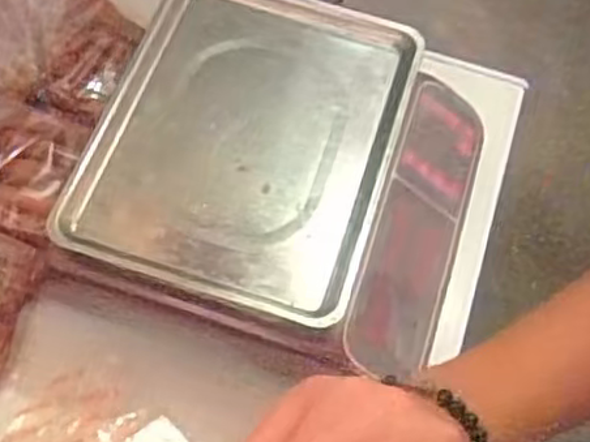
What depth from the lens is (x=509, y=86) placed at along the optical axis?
95.4 cm

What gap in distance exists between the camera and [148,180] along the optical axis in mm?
695

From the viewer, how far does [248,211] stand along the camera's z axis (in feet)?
2.295

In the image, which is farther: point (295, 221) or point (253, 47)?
point (253, 47)

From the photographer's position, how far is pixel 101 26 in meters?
0.864

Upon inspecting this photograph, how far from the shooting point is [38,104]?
809mm

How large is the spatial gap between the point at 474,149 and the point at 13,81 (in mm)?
437

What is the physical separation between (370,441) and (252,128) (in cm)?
46.0

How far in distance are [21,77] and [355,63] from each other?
12.14 inches

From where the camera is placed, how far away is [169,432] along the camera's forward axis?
2.271ft

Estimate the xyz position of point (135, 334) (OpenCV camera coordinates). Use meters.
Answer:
(-0.137, 0.097, 0.731)

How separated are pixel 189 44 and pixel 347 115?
0.154 metres

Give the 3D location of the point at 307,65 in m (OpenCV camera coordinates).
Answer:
(0.010, -0.138, 0.790)

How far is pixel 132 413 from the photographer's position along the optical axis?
0.689 m

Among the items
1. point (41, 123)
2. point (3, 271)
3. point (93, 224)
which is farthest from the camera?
point (41, 123)

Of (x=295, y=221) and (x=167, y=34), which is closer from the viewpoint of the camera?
(x=295, y=221)

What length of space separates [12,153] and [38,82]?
80 millimetres

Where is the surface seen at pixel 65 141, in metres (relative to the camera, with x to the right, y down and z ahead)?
(-0.214, -0.074, 0.804)

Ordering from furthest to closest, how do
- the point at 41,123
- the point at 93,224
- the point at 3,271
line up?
the point at 41,123 > the point at 3,271 > the point at 93,224

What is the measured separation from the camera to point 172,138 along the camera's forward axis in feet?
2.382

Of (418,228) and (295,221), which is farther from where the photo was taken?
(418,228)

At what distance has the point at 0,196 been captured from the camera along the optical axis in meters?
0.753

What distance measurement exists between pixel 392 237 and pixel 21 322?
0.339m
